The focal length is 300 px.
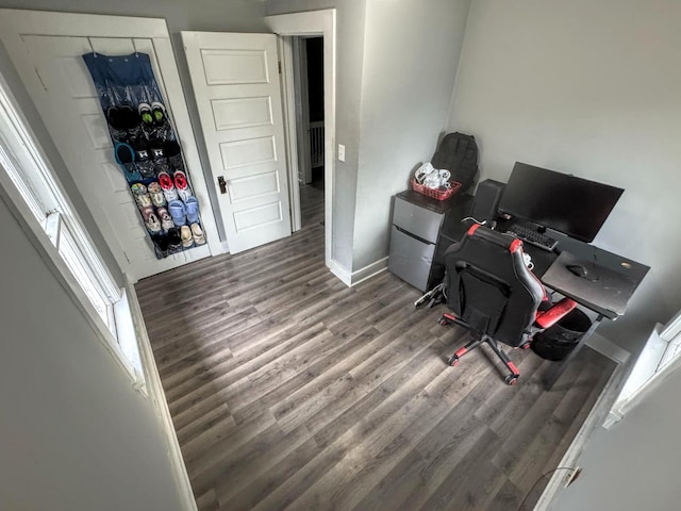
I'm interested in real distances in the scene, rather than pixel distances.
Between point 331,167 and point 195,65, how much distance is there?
1243 millimetres

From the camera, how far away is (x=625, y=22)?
1.63 metres

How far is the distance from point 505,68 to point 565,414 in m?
2.36

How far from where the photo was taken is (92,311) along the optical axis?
4.02ft

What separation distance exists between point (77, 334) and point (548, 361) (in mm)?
2648

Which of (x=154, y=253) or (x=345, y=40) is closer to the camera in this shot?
(x=345, y=40)

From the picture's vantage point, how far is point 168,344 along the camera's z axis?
2.17 metres

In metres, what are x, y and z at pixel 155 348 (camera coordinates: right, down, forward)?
(-1.33, 0.67, 2.13)

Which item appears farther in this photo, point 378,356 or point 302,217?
point 302,217

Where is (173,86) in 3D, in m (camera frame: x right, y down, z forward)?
(-1.27, -1.29, 2.26)

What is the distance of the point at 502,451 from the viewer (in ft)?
5.39

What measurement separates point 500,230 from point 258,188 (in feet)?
7.22

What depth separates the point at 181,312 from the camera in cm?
244

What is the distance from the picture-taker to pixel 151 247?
8.88 ft

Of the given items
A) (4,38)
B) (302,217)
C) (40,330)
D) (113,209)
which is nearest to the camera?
(40,330)

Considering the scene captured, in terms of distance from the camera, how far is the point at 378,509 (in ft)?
4.70

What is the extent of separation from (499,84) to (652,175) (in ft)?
3.72

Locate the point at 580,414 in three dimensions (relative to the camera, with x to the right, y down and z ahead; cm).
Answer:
(146, 97, 180)

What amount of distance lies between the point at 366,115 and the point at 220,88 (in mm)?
1248

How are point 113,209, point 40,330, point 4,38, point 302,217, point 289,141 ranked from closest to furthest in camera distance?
point 40,330 → point 4,38 → point 113,209 → point 289,141 → point 302,217

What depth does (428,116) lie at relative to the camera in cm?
244

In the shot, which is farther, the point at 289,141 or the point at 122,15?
the point at 289,141

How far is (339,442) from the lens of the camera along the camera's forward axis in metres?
1.66
